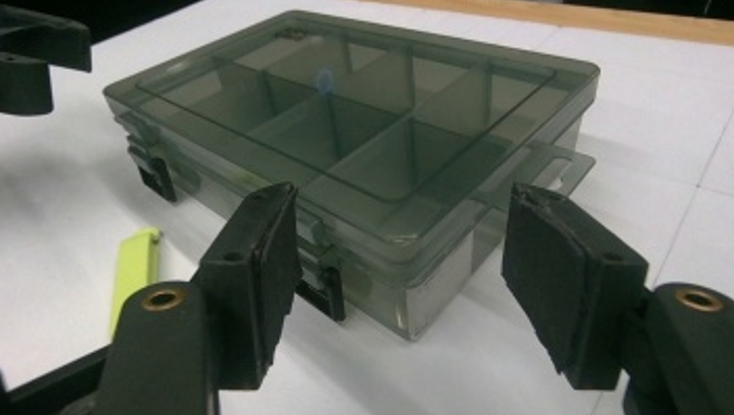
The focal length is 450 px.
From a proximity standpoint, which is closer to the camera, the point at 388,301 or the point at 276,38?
the point at 388,301

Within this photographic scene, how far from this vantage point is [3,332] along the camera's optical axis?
0.179 metres

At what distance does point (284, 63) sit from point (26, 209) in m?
0.164

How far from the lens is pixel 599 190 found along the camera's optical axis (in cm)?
19.7

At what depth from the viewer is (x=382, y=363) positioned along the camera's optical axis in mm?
147

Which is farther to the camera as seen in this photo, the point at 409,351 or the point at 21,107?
the point at 21,107

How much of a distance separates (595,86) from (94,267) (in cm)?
23.0

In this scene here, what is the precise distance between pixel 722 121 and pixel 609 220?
0.327ft

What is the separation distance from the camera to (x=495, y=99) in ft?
0.748

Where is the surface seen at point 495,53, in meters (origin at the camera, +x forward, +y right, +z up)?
(0.211, 0.060, 0.072)

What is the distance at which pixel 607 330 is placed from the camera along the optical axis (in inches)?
2.87

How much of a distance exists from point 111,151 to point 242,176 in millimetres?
174

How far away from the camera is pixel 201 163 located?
0.186 m

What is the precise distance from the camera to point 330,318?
159mm

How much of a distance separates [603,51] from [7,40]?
1.107 ft

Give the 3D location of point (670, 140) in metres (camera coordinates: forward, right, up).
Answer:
(0.217, 0.146, 0.032)

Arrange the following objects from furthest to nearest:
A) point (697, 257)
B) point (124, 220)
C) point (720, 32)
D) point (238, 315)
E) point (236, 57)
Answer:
point (720, 32), point (236, 57), point (124, 220), point (697, 257), point (238, 315)

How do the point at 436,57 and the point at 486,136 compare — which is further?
the point at 436,57

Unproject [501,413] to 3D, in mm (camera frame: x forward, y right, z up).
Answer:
(130, 39, -60)

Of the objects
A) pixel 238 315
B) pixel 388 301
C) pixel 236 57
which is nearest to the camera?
pixel 238 315

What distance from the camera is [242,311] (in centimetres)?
7.1

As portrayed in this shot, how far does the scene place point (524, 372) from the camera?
0.456 ft

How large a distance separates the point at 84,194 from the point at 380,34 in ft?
0.613
